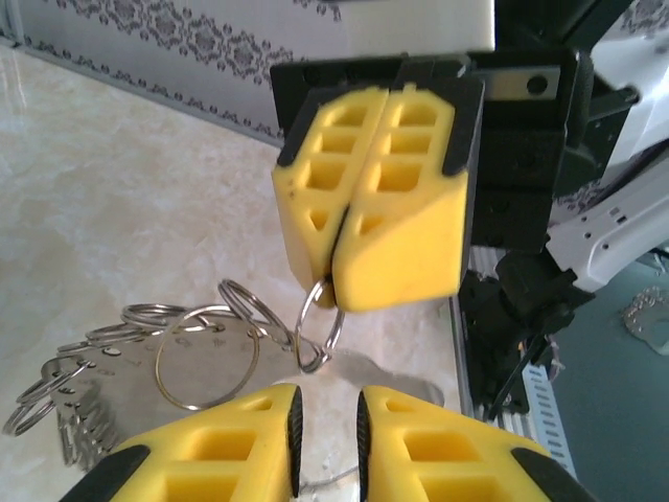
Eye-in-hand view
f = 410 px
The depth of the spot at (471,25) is 5 inches.
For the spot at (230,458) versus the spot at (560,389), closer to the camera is the spot at (230,458).
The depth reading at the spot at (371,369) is 17 inches.
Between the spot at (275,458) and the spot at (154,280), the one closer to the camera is the spot at (275,458).
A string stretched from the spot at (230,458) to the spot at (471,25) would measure 6 inches.
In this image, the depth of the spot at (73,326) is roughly 14 inches.
